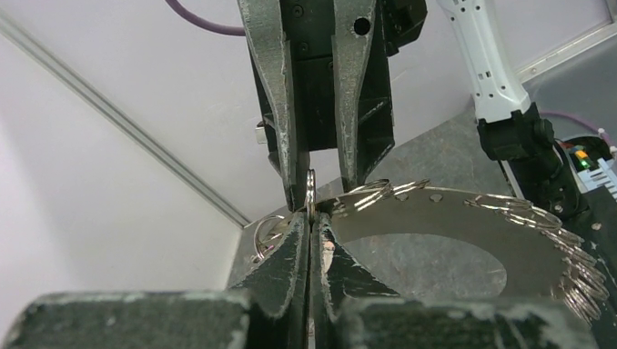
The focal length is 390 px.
What depth does the camera see the spot at pixel <162, 29> at?
842 mm
Note to self: check how much farther the spot at pixel <42, 75> is from the camera than the spot at pixel <583, 22>.
139 mm
distance camera the spot at pixel <421, 256>
667 mm
how far behind the spot at pixel <580, 180>, depth-wise, is the spot at pixel <36, 154>?
230 mm
In this picture, how far from the camera is the spot at pixel <220, 152>?
1041 mm
